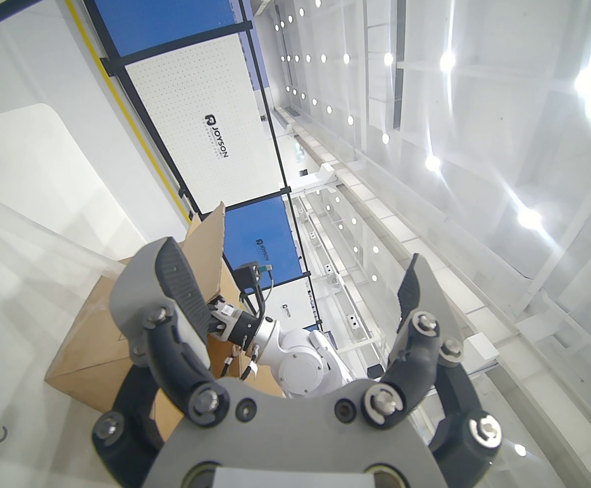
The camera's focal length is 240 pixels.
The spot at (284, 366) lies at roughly 1.2 ft from the camera.
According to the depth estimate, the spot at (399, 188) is 19.7 ft from the camera.
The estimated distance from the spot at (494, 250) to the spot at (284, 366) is 18.4 ft.
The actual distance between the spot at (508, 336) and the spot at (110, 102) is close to 22.7 ft.
